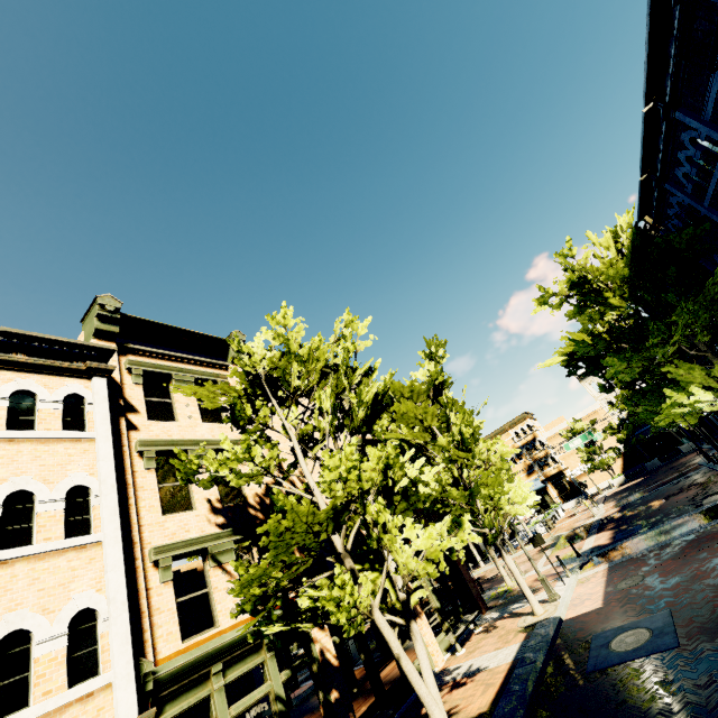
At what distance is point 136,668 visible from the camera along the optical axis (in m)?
7.01

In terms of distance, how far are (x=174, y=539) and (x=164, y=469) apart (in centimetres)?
207

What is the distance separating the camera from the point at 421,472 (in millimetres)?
9094

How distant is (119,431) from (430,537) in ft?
28.7

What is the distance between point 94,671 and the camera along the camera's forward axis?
259 inches

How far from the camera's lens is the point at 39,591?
6.59 metres

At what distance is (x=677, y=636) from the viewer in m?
7.78

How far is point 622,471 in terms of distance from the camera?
45.3 metres

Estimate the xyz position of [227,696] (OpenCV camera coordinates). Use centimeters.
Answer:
(-885, 2264, 2411)

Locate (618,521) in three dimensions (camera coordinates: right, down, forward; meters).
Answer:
(16.18, 10.10, 22.36)

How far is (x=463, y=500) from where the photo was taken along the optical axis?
546 inches

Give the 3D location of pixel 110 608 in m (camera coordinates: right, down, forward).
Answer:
(-4.86, 4.88, 7.02)

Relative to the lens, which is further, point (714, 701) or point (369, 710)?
point (369, 710)

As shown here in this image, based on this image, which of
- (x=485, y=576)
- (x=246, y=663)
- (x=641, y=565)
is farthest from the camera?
(x=485, y=576)

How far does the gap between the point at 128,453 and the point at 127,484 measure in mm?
875

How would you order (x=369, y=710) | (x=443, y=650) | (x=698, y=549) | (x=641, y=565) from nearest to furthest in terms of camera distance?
(x=369, y=710), (x=698, y=549), (x=641, y=565), (x=443, y=650)

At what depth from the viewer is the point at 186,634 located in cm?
1512

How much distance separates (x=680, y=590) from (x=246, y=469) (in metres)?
13.2

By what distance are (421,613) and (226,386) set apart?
466 inches

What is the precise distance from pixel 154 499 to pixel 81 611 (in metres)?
3.08

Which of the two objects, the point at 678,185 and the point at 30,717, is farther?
the point at 678,185

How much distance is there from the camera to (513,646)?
11414 mm

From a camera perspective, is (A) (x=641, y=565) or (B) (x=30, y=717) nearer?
(B) (x=30, y=717)
